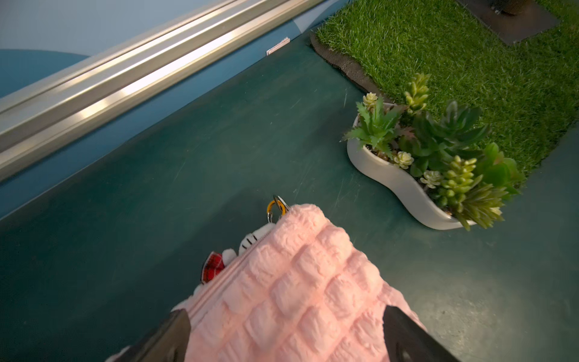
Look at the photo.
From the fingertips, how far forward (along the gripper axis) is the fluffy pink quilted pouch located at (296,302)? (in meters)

0.027

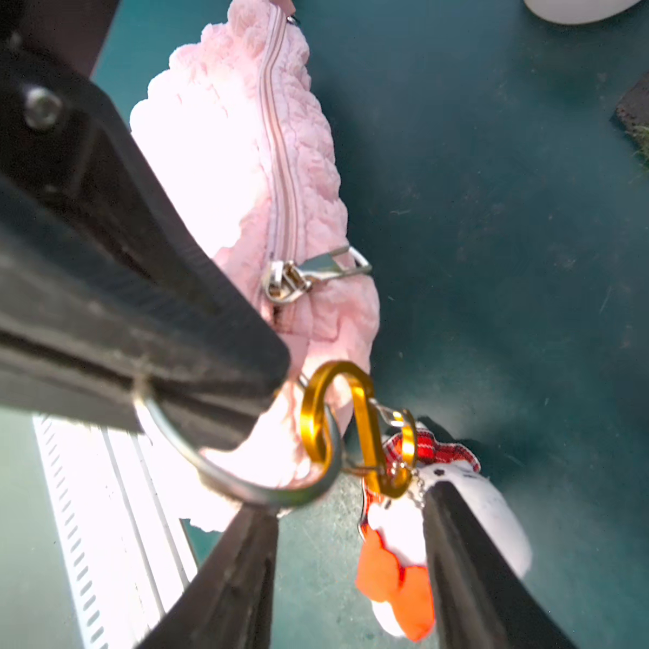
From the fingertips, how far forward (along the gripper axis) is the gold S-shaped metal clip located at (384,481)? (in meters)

0.013

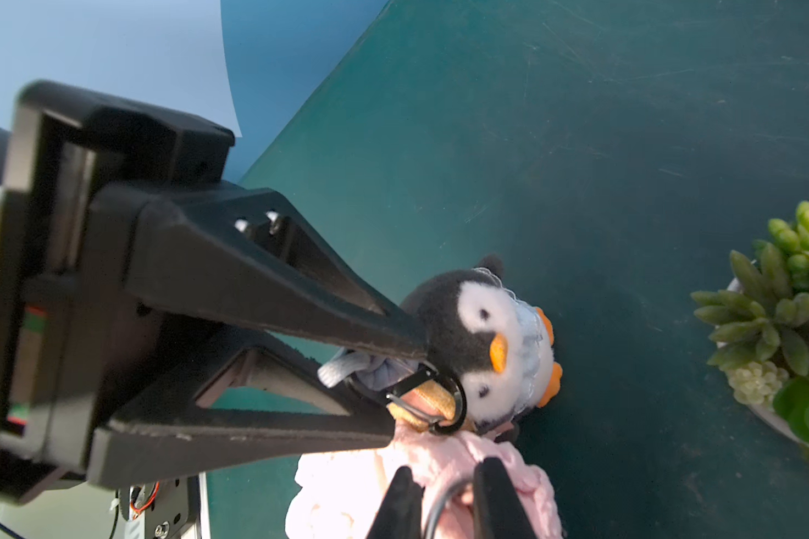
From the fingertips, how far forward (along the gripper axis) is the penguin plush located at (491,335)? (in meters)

0.065

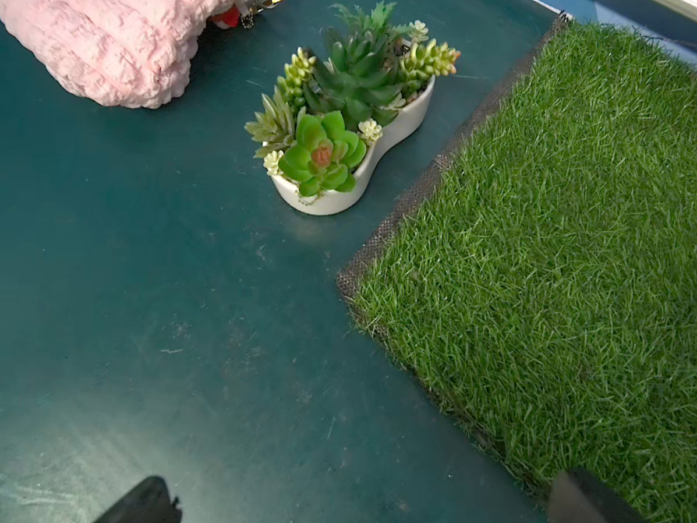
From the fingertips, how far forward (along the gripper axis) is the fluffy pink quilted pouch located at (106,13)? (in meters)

0.288

